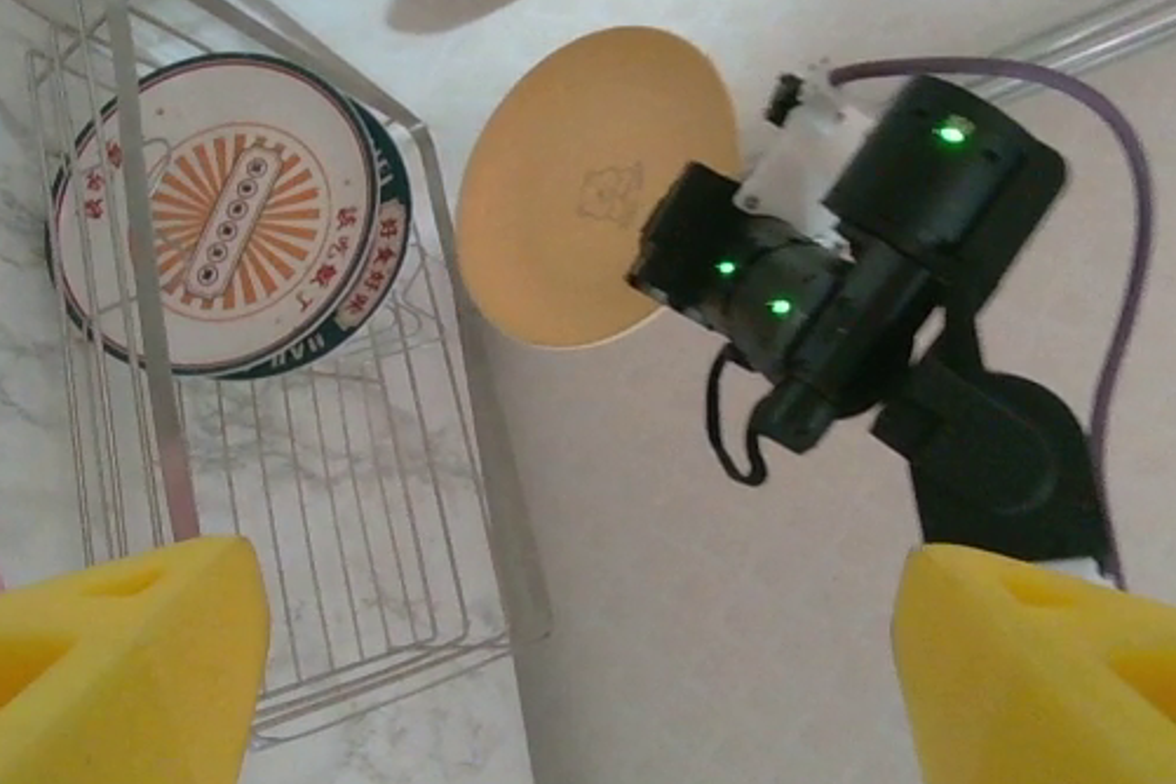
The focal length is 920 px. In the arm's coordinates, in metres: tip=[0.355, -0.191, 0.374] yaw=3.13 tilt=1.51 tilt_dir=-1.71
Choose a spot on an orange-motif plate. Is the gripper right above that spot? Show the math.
Orange-motif plate: at (224, 212)
Where the gripper would land: left of the image
Gap right in the image ≈ 0.064 m
Gap up in the image ≈ 0.352 m
Image right, in the arm's axes = (cos(yaw), sin(yaw)) = (cos(3.13), sin(3.13)) = (-1.000, 0.012)
Image up, in the arm's axes = (-sin(yaw), cos(yaw)) = (-0.012, -1.000)
Move = gap right × image right + gap up × image up = 0.064 × (-1.000, 0.012) + 0.352 × (-0.012, -1.000) = (-0.068, -0.351) m
Goal = tip + move = (0.355, -0.191) + (-0.068, -0.351) = (0.287, -0.542) m
Length of the move = √((-0.068)² + (-0.351)²) = 0.358 m
Lined up (within 0.02 m)? 0.358 ≥ 0.02, so no
